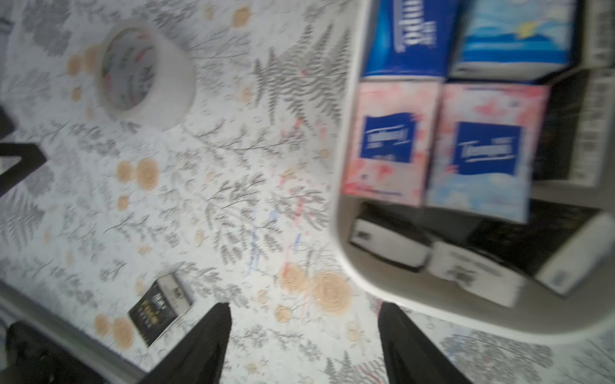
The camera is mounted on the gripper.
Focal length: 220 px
fingertips to the pocket tissues at (489, 146) (centimeters): 13.2
